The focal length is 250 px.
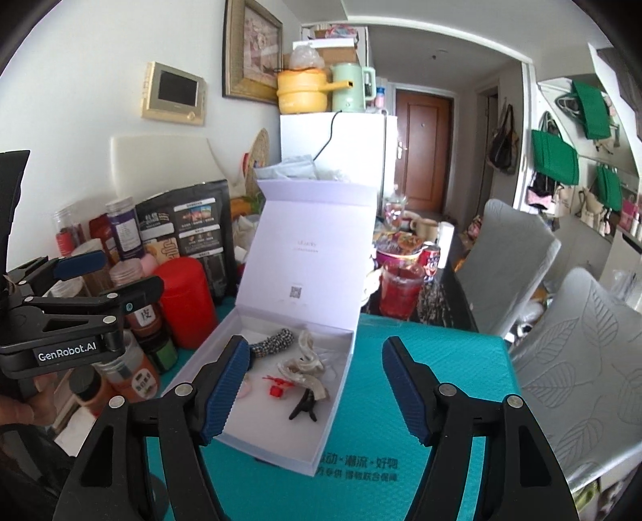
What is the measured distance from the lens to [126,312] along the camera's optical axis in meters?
0.11

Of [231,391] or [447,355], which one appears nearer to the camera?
[231,391]

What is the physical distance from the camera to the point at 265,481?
207mm

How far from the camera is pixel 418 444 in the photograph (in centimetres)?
24.9

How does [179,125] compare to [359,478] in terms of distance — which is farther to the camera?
[179,125]

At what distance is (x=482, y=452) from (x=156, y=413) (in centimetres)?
39.0

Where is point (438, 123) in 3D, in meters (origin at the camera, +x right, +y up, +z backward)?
(1.809, 2.139, -3.111)

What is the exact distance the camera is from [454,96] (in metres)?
2.70

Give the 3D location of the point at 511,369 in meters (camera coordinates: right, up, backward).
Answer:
(0.348, -0.190, -0.317)

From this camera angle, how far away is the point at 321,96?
2.986 ft

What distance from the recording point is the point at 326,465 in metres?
0.23

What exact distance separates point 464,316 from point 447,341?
0.14 metres

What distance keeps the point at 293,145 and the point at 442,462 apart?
3.742 ft

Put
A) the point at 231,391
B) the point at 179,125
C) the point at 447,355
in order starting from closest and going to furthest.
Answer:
the point at 231,391 → the point at 447,355 → the point at 179,125

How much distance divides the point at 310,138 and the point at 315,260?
2.512 feet

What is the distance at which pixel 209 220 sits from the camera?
1.503 feet

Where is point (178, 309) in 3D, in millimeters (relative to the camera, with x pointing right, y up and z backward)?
(-234, -79, -356)

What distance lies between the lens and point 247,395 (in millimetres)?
324

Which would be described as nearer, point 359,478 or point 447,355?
point 359,478

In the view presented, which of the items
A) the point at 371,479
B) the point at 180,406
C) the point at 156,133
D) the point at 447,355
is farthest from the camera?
the point at 156,133

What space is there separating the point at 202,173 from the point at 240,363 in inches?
27.99

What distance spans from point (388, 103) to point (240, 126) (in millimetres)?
3272

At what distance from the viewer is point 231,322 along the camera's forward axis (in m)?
0.42
